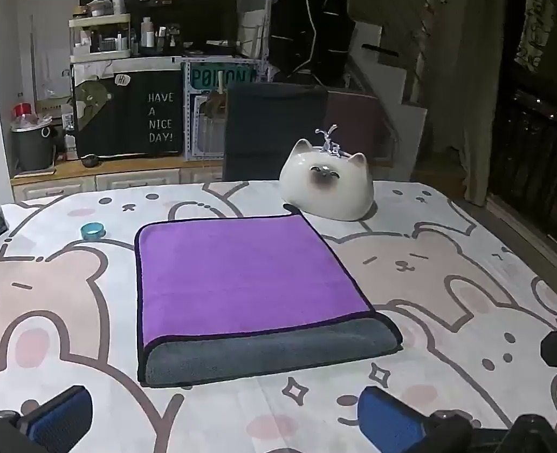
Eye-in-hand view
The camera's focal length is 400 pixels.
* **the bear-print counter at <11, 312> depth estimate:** 0.42 meters.
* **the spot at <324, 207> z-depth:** 0.72 meters.
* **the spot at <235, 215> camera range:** 0.69 meters.
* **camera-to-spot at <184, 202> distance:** 0.72 meters.
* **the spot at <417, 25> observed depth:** 2.27 meters.
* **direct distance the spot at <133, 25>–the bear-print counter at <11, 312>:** 2.01 meters.
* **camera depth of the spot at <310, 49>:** 2.09 meters.
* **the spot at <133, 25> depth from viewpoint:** 1.94 meters.
